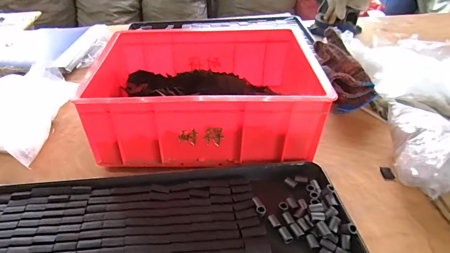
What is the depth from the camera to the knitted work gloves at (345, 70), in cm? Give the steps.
Opposite edges: (330, 27), (357, 109)
Actual span parallel to the image plane ≈ 19.2 cm
Span in pixels = √((357 - 330)² + (109 - 27)²) = 86 px
Focal length ≈ 310 px
Depth = focal length × actual span / span in pixels = 310 × 19.2 / 86 = 69.2 cm
